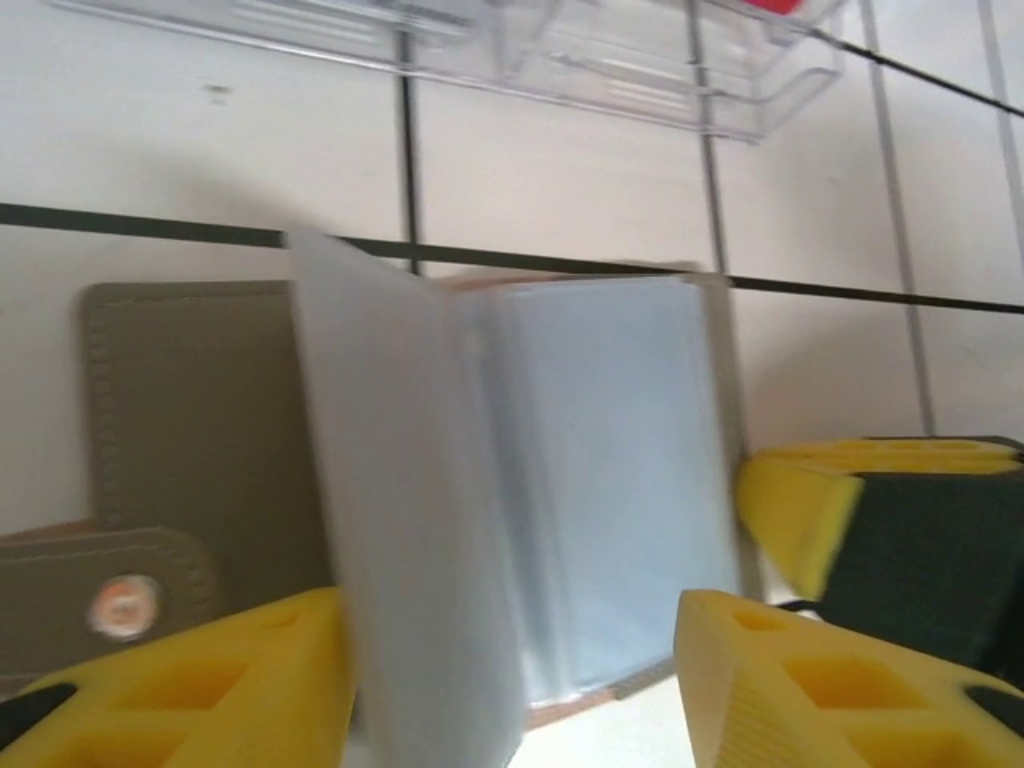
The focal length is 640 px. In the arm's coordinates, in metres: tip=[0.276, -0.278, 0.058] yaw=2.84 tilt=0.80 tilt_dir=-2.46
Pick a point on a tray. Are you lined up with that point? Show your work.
Tray: pixel (640, 66)
Going straight down, the gripper lands at: (403, 582)
Error right in the image ≈ 0.066 m
Error up in the image ≈ 0.144 m
Image right, in the arm's axes = (cos(yaw), sin(yaw)) = (cos(2.84), sin(2.84)) = (-0.955, 0.297)
Image up, in the arm's axes = (-sin(yaw), cos(yaw)) = (-0.297, -0.955)
Move = error right × image right + error up × image up = 0.066 × (-0.955, 0.297) + 0.144 × (-0.297, -0.955) = (-0.106, -0.118) m
New position = tip + move = (0.276, -0.278) + (-0.106, -0.118) = (0.170, -0.396) m
Length of the move = √((-0.106)² + (-0.118)²) = 0.159 m
Lined up (within 0.02 m)? 0.159 ≥ 0.02, so no
